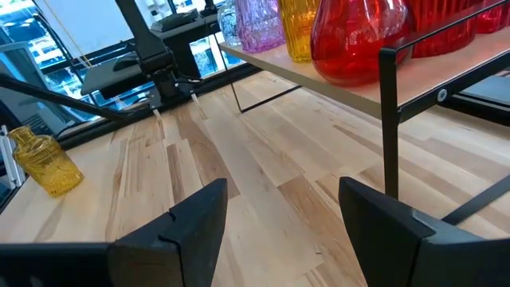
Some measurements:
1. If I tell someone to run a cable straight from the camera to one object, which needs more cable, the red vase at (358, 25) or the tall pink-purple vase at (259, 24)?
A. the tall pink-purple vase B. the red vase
A. the tall pink-purple vase
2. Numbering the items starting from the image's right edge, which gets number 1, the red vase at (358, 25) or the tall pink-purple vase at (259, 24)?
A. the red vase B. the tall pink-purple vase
A. the red vase
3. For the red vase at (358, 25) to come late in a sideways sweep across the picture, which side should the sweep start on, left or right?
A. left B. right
A. left
